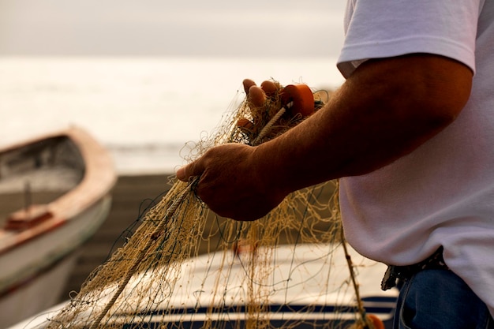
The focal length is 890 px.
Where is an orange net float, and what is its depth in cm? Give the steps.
Position in the image: (298, 99)
Edges: (283, 87), (313, 112)
Size in pixels = sqrt((313 - 283)**2 + (112 - 87)**2) = 39 px
True size ~ 6.1 cm
Depth = focal length * true size / size in pixels = 890 * 6.1 / 39 = 139.2 cm
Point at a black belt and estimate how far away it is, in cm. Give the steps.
Position in the image: (413, 269)
Edges: (381, 282), (443, 258)
Size in pixels = sqrt((443 - 381)**2 + (282 - 258)**2) = 66 px
True size ~ 9.0 cm
Depth = focal length * true size / size in pixels = 890 * 9.0 / 66 = 121.4 cm
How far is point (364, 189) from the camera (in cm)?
123.4
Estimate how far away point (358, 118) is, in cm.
104.4
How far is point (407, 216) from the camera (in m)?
1.17
